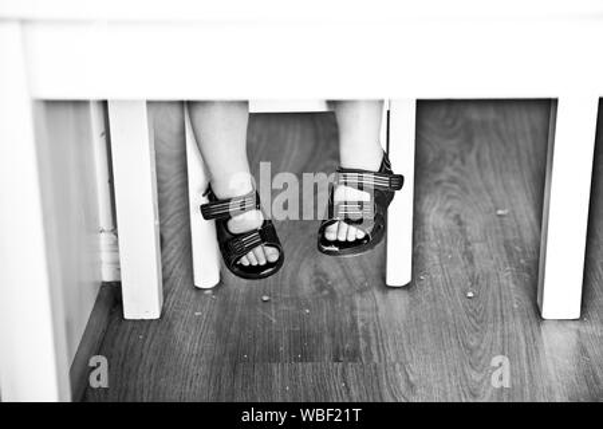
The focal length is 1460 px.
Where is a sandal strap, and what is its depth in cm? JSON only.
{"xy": [370, 180], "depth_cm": 151.4}
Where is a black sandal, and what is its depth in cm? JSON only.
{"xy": [361, 209], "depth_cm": 153.4}
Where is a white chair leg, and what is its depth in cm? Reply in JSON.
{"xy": [566, 207], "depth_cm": 153.1}
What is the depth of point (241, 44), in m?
1.132
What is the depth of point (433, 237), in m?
1.809
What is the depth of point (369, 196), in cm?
153.3
